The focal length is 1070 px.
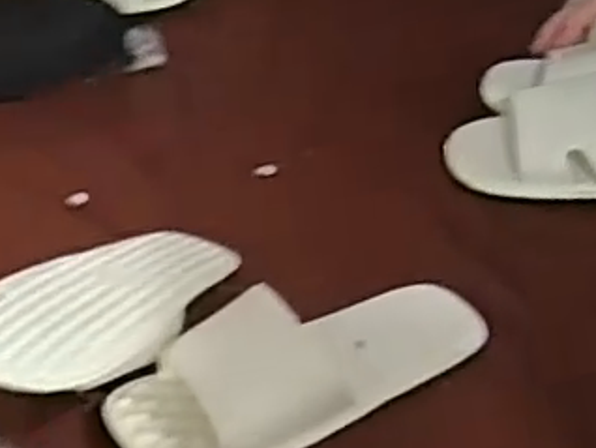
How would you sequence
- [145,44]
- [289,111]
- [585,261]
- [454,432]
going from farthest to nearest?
1. [145,44]
2. [289,111]
3. [585,261]
4. [454,432]

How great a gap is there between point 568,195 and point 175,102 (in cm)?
35.1

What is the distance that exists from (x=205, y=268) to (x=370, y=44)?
0.401m

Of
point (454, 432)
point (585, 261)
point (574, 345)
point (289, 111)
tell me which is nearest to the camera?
point (454, 432)

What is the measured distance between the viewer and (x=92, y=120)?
2.946ft

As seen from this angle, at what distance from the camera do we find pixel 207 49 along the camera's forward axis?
40.39 inches

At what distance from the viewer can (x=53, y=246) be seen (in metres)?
0.790

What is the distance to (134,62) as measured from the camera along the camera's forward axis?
1017 mm

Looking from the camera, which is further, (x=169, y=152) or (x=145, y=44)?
(x=145, y=44)

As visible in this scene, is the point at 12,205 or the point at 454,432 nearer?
the point at 454,432

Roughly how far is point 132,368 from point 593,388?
0.269 meters

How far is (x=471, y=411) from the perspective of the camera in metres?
0.617

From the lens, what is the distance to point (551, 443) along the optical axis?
0.580 metres

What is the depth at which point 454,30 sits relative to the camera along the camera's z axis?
1073mm

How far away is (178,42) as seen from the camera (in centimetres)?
104.1

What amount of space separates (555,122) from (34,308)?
0.414 metres

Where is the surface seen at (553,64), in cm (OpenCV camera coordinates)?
(22.6, -14.1, 93.4)

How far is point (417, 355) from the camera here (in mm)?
647

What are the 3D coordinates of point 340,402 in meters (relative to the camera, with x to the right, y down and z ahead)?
(0.025, 0.103, 0.621)

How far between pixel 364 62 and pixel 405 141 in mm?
155

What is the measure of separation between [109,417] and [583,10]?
0.575m

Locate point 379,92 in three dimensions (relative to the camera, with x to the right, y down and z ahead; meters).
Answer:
(0.073, -0.117, 0.955)

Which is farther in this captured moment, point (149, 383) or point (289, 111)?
point (289, 111)
